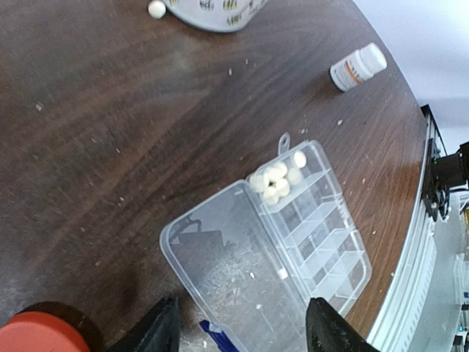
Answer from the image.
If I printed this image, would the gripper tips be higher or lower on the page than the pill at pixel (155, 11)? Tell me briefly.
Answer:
In the image, the gripper tips appear lower than the pill at pixel (155, 11).
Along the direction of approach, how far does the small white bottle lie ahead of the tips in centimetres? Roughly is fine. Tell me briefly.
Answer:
18 cm in the pointing direction.
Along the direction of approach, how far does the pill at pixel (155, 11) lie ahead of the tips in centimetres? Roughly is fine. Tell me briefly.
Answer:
12 cm in the pointing direction.
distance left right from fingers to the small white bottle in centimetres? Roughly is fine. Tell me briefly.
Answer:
For the small white bottle: 12 cm right.
